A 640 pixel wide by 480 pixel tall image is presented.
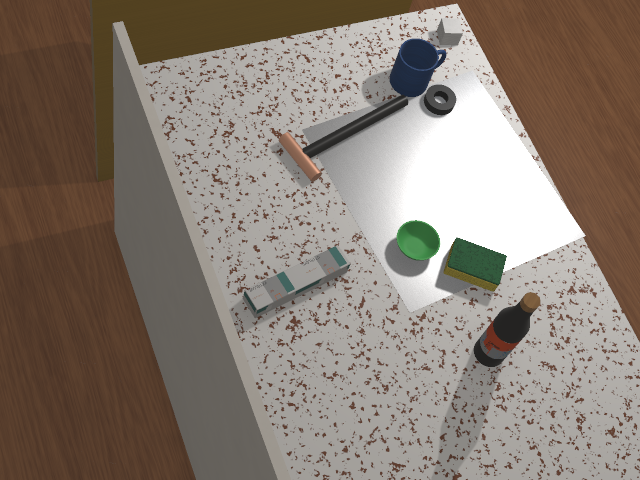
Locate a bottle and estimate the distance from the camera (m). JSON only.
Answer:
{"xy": [506, 331], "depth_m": 1.784}

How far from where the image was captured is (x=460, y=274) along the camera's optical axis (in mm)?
1966

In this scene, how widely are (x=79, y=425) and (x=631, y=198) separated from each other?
1.701 metres

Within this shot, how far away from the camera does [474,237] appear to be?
2.036 meters

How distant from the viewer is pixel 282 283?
1874mm

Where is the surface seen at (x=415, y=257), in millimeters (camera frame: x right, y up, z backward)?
(184, -34, -1983)

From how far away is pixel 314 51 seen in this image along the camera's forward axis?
7.186 feet

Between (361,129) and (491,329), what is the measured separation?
1.703 ft

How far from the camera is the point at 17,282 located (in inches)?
101.64

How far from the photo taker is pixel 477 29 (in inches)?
127.81

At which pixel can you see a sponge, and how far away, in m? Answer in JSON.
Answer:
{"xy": [475, 264], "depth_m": 1.965}

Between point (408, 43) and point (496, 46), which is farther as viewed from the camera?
point (496, 46)

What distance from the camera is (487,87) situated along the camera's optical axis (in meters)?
2.224

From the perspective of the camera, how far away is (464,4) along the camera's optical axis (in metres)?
3.287

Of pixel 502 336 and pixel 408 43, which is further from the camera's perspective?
pixel 408 43

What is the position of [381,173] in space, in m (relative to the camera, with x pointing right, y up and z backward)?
(0.124, 0.134, -2.071)

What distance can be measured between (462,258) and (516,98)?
130.5cm

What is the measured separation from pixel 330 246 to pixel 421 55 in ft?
1.609

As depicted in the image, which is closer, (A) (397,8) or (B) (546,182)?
(B) (546,182)
